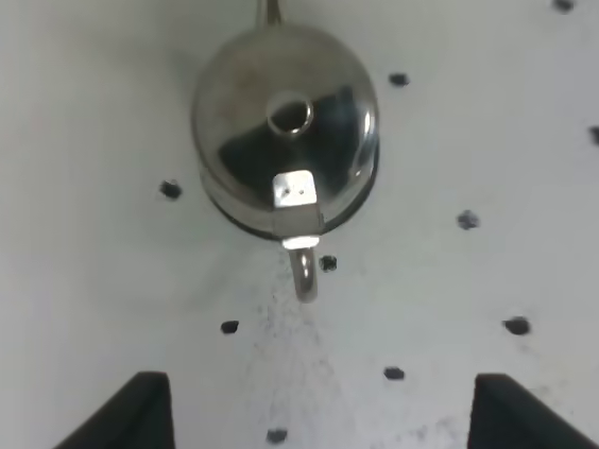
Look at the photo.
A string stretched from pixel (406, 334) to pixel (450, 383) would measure 3.4 cm.
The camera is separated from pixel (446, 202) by 34.7 cm.
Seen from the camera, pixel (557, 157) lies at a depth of 34.6 cm.
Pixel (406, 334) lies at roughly 34.2 cm from the camera.
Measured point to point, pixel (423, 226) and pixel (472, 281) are 3.9 cm apart.
